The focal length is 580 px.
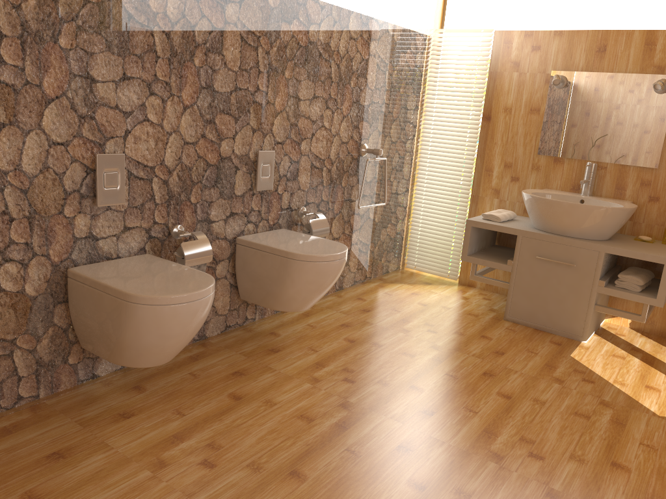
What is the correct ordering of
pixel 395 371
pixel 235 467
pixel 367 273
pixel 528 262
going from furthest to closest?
pixel 367 273 > pixel 528 262 > pixel 395 371 > pixel 235 467

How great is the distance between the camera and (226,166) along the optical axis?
271 cm

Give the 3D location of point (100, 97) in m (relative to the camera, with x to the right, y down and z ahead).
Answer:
(-0.86, -0.56, 2.12)

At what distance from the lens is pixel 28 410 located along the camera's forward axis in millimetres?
2126

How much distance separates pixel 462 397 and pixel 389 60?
7.19 ft

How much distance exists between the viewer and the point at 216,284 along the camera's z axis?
9.25 feet

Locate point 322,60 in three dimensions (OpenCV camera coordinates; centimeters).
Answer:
(-5, -103, 312)

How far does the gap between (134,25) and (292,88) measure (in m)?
0.96

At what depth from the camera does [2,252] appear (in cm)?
195

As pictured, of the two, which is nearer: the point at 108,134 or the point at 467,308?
the point at 108,134

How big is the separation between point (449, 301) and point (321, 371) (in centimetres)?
144

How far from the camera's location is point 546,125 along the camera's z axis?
3.68 meters

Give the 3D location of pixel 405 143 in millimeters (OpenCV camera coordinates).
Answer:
(511, -744, 4061)

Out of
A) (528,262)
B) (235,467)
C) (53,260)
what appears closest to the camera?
(235,467)

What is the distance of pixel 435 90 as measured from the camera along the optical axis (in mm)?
4079

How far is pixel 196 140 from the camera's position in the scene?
253 cm

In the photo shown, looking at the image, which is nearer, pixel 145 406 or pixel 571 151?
pixel 145 406

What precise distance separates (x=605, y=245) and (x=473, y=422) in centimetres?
143

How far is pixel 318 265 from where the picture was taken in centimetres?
266

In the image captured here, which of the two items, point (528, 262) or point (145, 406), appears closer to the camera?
point (145, 406)

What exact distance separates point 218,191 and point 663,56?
2602mm

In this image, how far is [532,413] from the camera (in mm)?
2425

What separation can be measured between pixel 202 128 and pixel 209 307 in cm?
86
